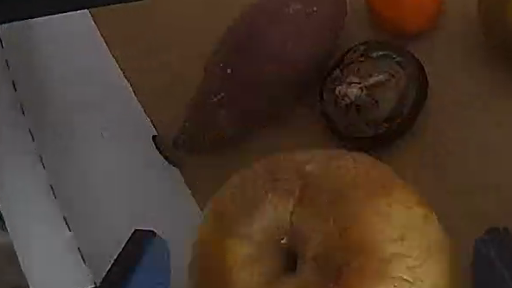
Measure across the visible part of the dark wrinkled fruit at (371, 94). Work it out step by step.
Physical size ≈ 3.7 cm
Opposite edges: (328, 73), (417, 118)
Size in the image = √((417 - 328)² + (118 - 73)²) = 100 px
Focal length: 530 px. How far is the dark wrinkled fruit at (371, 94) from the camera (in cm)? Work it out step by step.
Depth = focal length × physical size / size in the image = 530 × 3.7 / 100 = 19.6 cm
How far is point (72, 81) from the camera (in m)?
0.189
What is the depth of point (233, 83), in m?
0.203
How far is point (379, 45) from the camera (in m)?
0.202
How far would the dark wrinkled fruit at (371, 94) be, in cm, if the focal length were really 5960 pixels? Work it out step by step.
Depth = focal length × physical size / size in the image = 5960 × 3.7 / 100 = 220.5 cm
